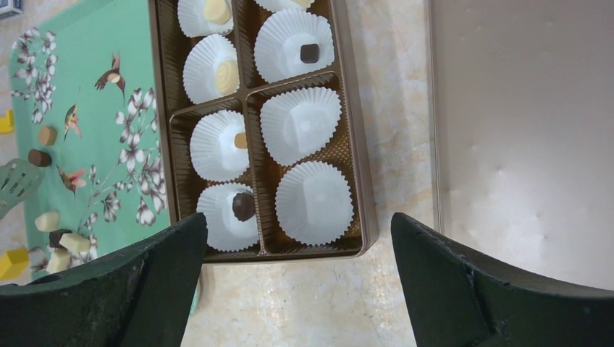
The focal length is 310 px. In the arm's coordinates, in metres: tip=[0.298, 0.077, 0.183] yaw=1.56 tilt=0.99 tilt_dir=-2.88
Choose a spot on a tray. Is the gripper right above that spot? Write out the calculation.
Tray: at (182, 108)
Spot straight below the gripper: (354, 210)
Error right in the image ≈ -0.194 m
Error up in the image ≈ 0.106 m
Image right, in the arm's axes = (cos(yaw), sin(yaw)) = (cos(1.56), sin(1.56)) = (0.011, 1.000)
Image up, in the arm's axes = (-sin(yaw), cos(yaw)) = (-1.000, 0.011)
Move = error right × image right + error up × image up = -0.194 × (0.011, 1.000) + 0.106 × (-1.000, 0.011) = (-0.108, -0.193) m
Target = tip + move = (0.298, 0.077) + (-0.108, -0.193) = (0.190, -0.116) m
Distance to move = √((-0.108)² + (-0.193)²) = 0.221 m
Lined up (within 0.02 m)? 0.221 ≥ 0.02, so no
